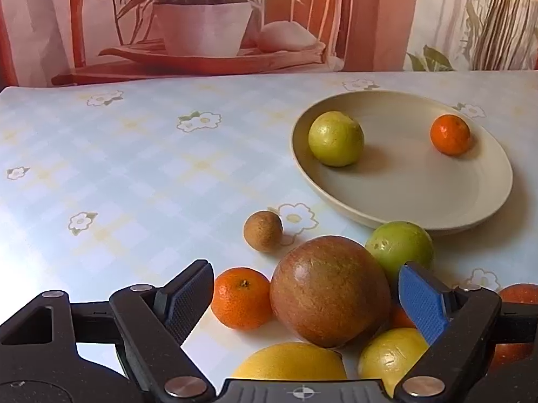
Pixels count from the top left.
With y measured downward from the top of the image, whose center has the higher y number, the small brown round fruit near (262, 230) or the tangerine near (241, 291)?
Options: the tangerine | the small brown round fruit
the tangerine
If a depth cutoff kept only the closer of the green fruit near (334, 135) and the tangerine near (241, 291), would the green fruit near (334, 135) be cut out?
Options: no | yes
yes
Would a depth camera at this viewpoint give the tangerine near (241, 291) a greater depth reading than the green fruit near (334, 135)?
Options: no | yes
no
